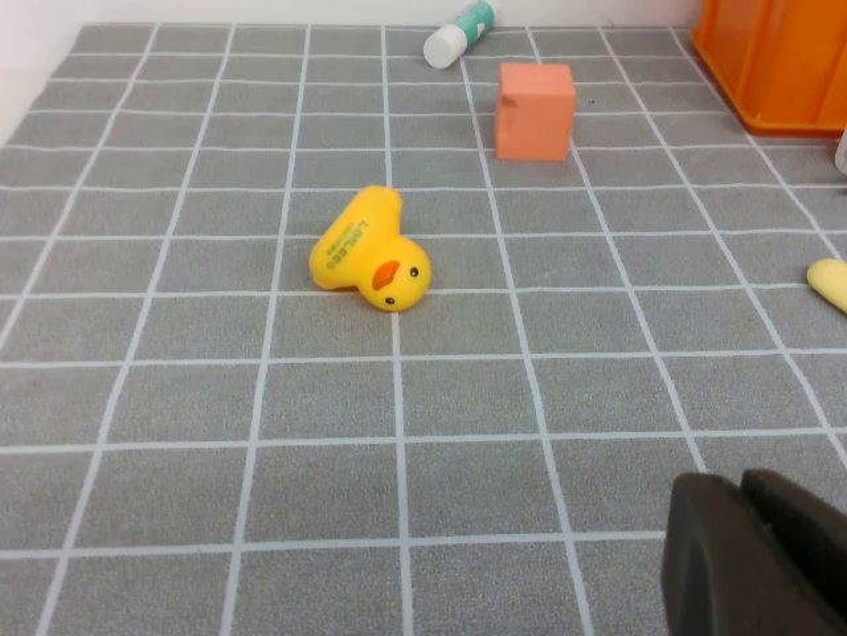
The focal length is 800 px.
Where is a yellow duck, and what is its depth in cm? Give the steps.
Pixel: (372, 253)
Edges: (335, 220), (423, 293)
Size in the image = √((423 − 335)² + (293 − 220)²) = 114 px
Physical size ≈ 4.4 cm
Depth = focal length × physical size / size in the image = 800 × 4.4 / 114 = 30.9 cm
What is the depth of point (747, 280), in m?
0.341
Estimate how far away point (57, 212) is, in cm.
37.1
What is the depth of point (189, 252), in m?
0.349
